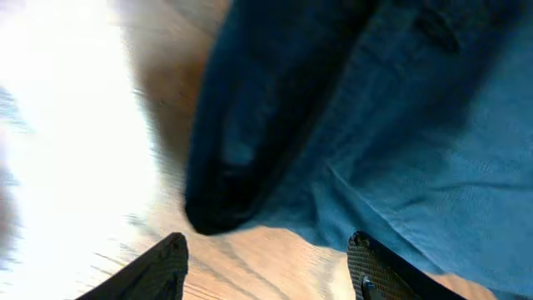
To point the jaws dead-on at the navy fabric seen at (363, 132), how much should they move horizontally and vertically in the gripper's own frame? right 3.9 centimeters, up 3.0 centimeters
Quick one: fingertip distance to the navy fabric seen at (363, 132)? ~5.8 centimeters
